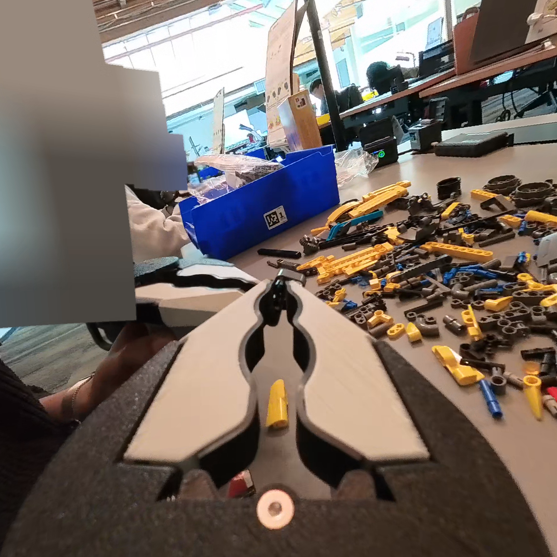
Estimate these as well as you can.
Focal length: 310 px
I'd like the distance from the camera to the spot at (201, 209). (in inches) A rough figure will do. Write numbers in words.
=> Twenty inches.
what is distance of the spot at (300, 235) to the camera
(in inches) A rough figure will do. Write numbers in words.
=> Twenty-one inches.
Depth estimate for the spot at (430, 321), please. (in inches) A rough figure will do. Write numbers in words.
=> Nine inches.
